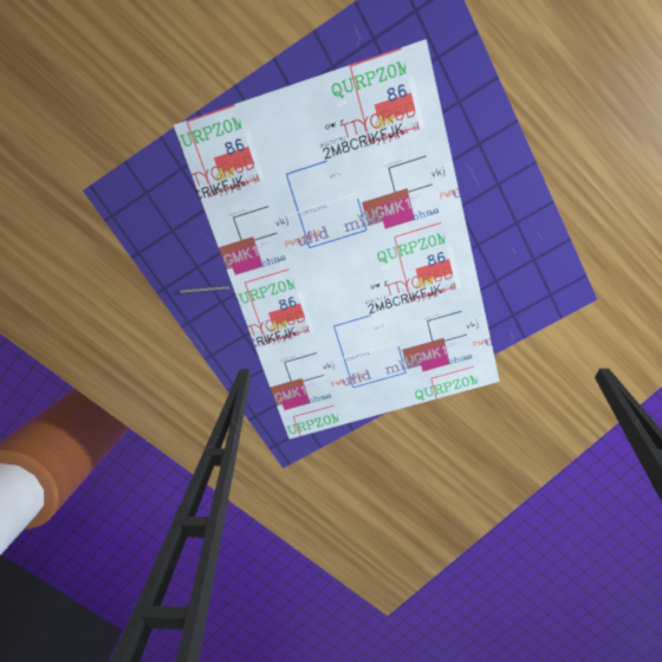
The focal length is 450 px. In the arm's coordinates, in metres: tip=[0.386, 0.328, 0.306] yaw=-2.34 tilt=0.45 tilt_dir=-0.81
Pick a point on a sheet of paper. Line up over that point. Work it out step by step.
Sheet of paper: at (346, 240)
Where the gripper would land: (362, 261)
Offset right in the picture ~ -0.014 m
Offset up in the picture ~ 0.019 m
Picture right, in the arm's axes = (cos(yaw), sin(yaw)) = (cos(-2.34), sin(-2.34)) = (-0.696, -0.718)
Picture up, in the arm's axes = (-sin(yaw), cos(yaw)) = (0.718, -0.696)
Move = offset right * picture right + offset up * picture up = -0.014 * (-0.696, -0.718) + 0.019 * (0.718, -0.696) = (0.023, -0.003) m
Goal = tip + move = (0.386, 0.328) + (0.023, -0.003) = (0.409, 0.325) m
Distance to move = sqrt(0.023**2 + (-0.003)**2) = 0.023 m
Lined up to begin with (within 0.02 m)? 0.023 >= 0.02, so no
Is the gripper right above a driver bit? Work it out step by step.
Driver bit: at (205, 289)
Where the gripper would land: (362, 261)
Offset right in the picture ~ -0.139 m
Offset up in the picture ~ -0.022 m
Picture right, in the arm's axes = (cos(yaw), sin(yaw)) = (cos(-2.34), sin(-2.34)) = (-0.696, -0.718)
Picture up, in the arm's axes = (-sin(yaw), cos(yaw)) = (0.718, -0.696)
Move = offset right * picture right + offset up * picture up = -0.139 * (-0.696, -0.718) + (-0.022) * (0.718, -0.696) = (0.081, 0.115) m
Goal = tip + move = (0.386, 0.328) + (0.081, 0.115) = (0.467, 0.443) m
Distance to move = sqrt(0.081**2 + 0.115**2) = 0.141 m
Lined up (within 0.02 m)? 0.141 >= 0.02, so no
